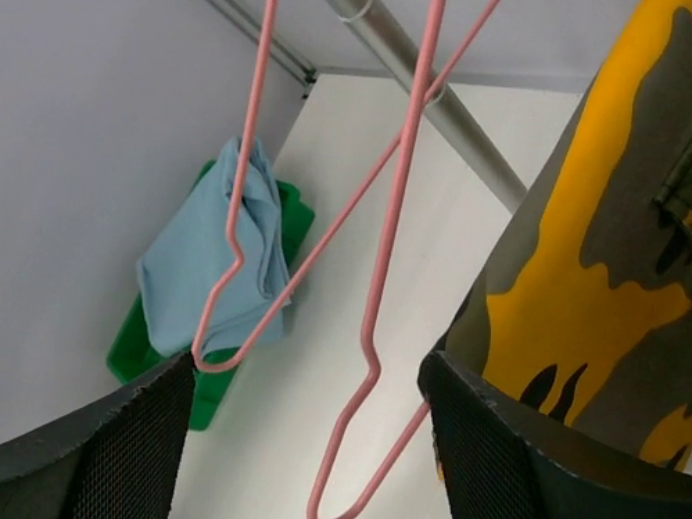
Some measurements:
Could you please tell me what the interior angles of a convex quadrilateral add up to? 360 degrees
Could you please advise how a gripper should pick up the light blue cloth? Pinch a fold of the cloth gently and lift it slowly so that it doesn't drag the green container along with it.
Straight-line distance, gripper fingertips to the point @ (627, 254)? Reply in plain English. Straight-line range from the fingertips to the point @ (627, 254): 16.5 cm.
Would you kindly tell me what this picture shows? A close view from a gripper shows pink hangers, a patterned fabric item, a metal rail, and a light blue cloth on a green container against pale surfaces.
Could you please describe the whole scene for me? Pink hangers hang in the foreground near a metal rail, with dark gripper fingers at the bottom edge. On the right is a piece of fabric with a yellow, dark grey-green and black pattern. Behind the hangers, a folded light blue cloth rests on a green container on a white surface.
